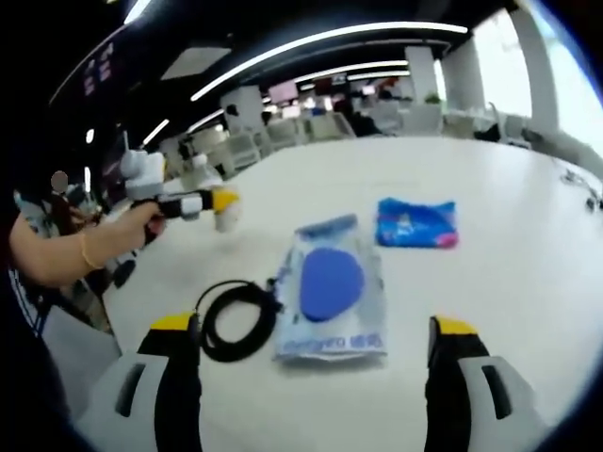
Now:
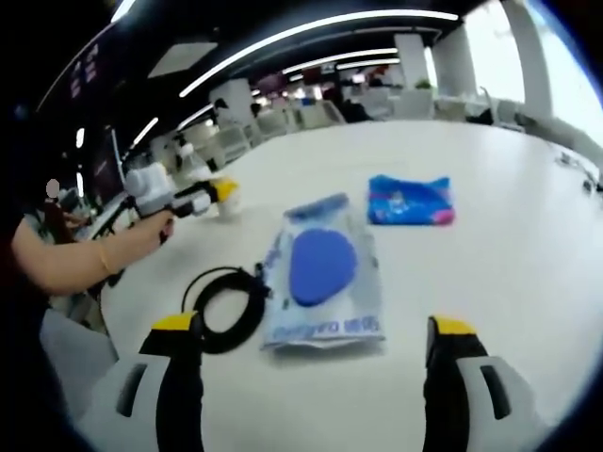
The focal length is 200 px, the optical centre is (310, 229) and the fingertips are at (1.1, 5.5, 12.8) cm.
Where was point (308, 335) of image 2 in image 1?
[317, 349]
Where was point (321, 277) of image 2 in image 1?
[330, 295]
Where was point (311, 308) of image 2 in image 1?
[319, 324]
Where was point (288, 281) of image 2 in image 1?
[299, 297]
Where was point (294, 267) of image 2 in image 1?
[304, 284]
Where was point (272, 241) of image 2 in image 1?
[284, 258]
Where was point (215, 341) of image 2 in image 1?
[226, 350]
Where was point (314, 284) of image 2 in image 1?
[323, 302]
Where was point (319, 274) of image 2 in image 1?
[328, 292]
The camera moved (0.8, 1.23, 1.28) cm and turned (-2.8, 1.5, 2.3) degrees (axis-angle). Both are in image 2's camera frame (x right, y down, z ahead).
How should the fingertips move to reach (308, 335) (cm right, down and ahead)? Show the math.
Match in image 1: (317, 349)
Lens distortion: too large to triangulate
Estimated depth ≈ 14.2 cm
Right of the camera ≈ -0.1 cm
Down from the camera ≈ 8.4 cm
Offset = (right, down, depth) - fingertips = (-0.1, 8.4, 14.2) - (1.1, 5.5, 12.8) = (-1.2, 2.9, 1.4) cm
If I closed now, would that point be between the fingertips? no
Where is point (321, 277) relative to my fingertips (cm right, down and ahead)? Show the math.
Match in image 1: (330, 295)
Lens distortion: small
Corrected for the turn = (330, 295) rotated by (2.8, -1.5, -2.3) degrees = (327, 283)
Disparity in x = 327 - 321 = 6 px, too small to triangulate
Estimated depth ≈ 20.3 cm
Right of the camera ≈ 1.2 cm
Down from the camera ≈ 5.0 cm
Offset = (right, down, depth) - fingertips = (1.2, 5.0, 20.3) - (1.1, 5.5, 12.8) = (0.1, -0.5, 7.5) cm
If I closed now, would that point be between the fingertips? no
